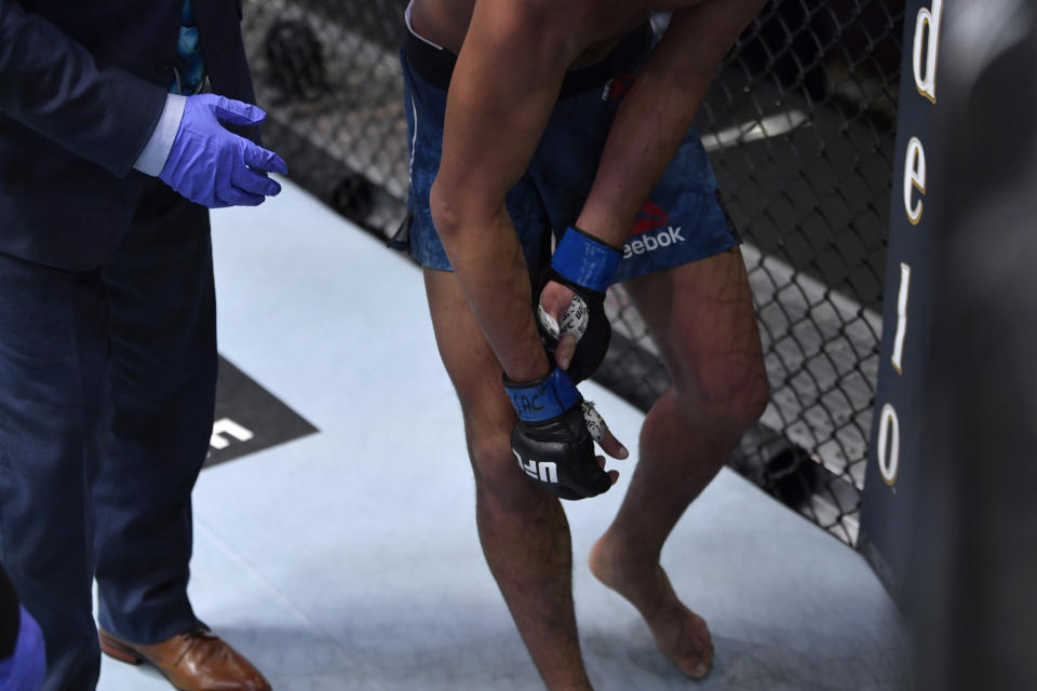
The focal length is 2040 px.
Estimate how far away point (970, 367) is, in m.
1.750
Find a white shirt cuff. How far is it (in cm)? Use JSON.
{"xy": [162, 136], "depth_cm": 250.9}
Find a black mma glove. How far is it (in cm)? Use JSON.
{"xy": [587, 303], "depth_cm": 259.4}
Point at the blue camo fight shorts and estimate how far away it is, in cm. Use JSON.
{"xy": [565, 167], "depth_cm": 268.2}
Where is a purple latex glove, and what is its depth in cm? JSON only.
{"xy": [219, 156], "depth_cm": 252.8}
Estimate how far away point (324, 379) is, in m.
3.856
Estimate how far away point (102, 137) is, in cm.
245.9
